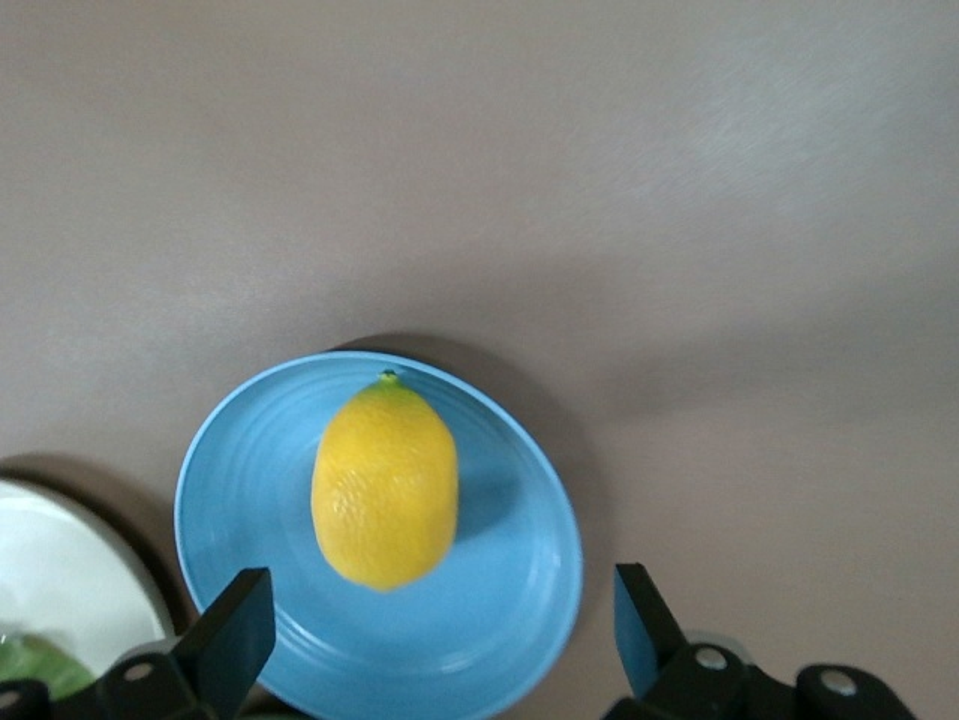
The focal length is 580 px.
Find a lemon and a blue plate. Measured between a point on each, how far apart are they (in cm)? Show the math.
Lemon: at (384, 471), depth: about 23.2 cm
Blue plate: at (457, 644), depth: about 30.1 cm
Offset in the image plane: about 10.7 cm
Depth offset = 30.1 - 23.2 = 6.9 cm
Straight-line distance = sqrt(offset in the image plane^2 + depth offset^2) = sqrt(10.7^2 + 6.9^2) = 12.7 cm
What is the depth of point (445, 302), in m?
0.277
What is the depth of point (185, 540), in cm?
30.0
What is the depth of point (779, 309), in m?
0.252
